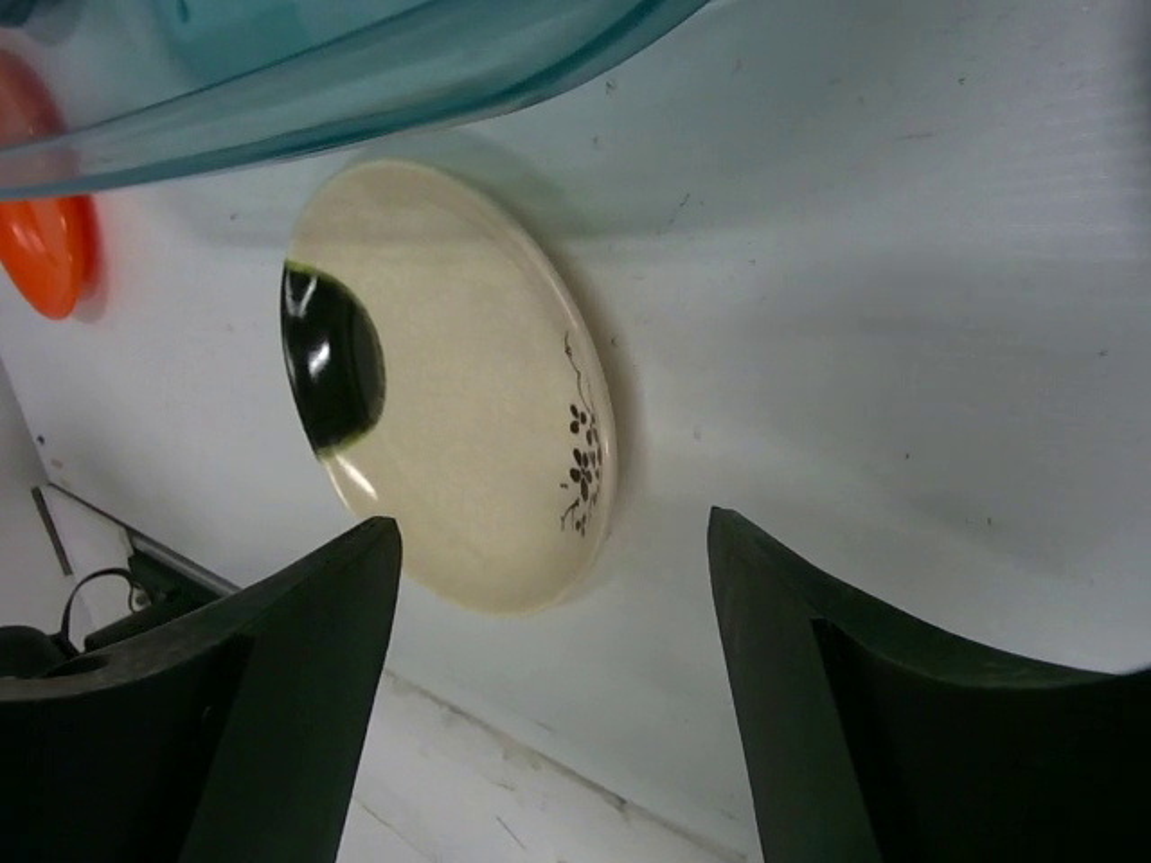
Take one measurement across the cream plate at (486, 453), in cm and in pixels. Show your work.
Actual span ≈ 15.9 cm
Edges: (342, 173), (556, 601)
Apparent span = √((556 - 342)² + (601 - 173)²) = 479 px
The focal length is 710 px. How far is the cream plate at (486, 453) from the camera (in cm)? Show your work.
Depth = focal length · actual span / apparent span = 710 · 15.9 / 479 = 23.6 cm
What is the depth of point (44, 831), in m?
0.055
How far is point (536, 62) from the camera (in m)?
0.176
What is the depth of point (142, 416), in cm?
43.8
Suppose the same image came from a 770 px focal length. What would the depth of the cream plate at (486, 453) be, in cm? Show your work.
Depth = focal length · actual span / apparent span = 770 · 15.9 / 479 = 25.6 cm
